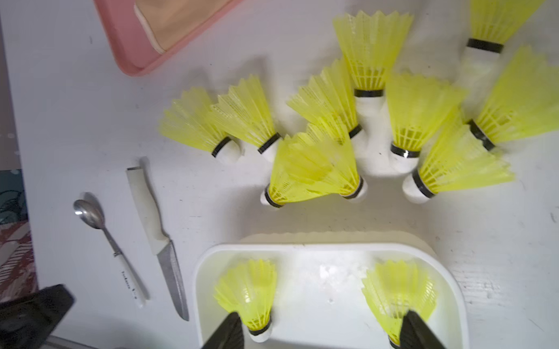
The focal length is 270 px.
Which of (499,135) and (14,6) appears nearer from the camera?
(499,135)

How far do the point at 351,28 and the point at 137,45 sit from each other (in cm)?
26.7

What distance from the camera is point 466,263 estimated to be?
224 mm

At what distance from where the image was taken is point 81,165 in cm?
42.9

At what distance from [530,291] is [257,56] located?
32.5cm

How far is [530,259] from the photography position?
20.2cm

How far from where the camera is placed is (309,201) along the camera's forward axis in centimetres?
28.4

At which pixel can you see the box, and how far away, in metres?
[329,342], 0.288 metres

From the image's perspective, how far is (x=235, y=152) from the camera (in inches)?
11.97

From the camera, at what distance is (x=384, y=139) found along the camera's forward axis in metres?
0.24

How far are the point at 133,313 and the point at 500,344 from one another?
450 mm

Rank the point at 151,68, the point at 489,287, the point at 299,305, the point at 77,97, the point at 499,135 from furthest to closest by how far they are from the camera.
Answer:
the point at 77,97, the point at 151,68, the point at 299,305, the point at 489,287, the point at 499,135

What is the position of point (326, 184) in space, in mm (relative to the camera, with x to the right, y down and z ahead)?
(41, 8, 229)

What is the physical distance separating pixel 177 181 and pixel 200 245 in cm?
7.9

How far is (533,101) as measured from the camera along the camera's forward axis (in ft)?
0.54

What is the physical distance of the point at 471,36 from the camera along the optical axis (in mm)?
200

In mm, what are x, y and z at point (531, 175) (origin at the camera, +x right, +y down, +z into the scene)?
(207, 1, 196)

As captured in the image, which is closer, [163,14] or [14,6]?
[163,14]
